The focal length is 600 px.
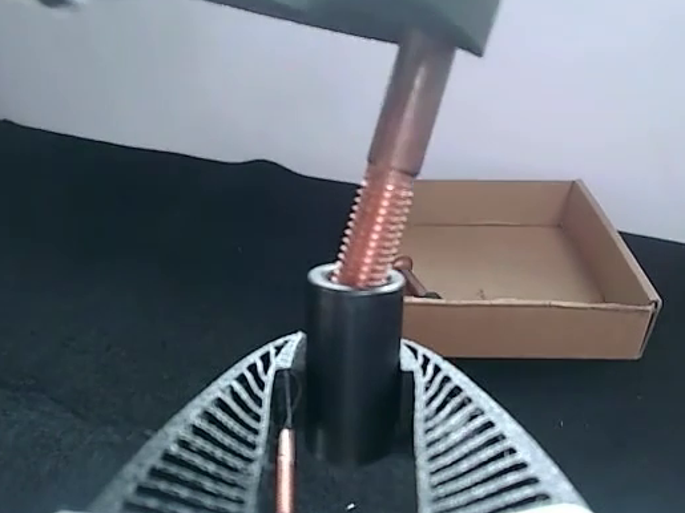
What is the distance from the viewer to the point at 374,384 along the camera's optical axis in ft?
0.388

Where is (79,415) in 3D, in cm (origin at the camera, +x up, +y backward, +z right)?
(-8.1, -31.6, -13.3)

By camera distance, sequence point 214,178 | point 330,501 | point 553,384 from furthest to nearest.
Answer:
point 214,178 → point 553,384 → point 330,501

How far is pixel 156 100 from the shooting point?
56.4cm

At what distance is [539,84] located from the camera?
425 mm

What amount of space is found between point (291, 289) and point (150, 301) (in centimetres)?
9.0

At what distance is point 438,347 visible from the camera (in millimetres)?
326

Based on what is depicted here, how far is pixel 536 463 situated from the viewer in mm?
90

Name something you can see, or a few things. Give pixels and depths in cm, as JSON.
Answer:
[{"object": "upright sleeve", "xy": [353, 372], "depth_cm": 11.7}]

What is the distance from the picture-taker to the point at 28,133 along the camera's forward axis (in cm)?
66.7

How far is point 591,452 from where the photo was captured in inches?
11.04

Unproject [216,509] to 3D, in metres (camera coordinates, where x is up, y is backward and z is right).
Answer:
(-0.036, -0.086, -0.018)

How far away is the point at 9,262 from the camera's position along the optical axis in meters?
0.444

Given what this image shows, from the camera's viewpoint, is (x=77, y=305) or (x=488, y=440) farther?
(x=77, y=305)

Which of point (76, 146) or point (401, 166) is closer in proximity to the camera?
point (401, 166)

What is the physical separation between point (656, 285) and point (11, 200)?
513 mm

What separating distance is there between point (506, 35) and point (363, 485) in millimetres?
317

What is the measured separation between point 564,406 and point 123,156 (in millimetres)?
483
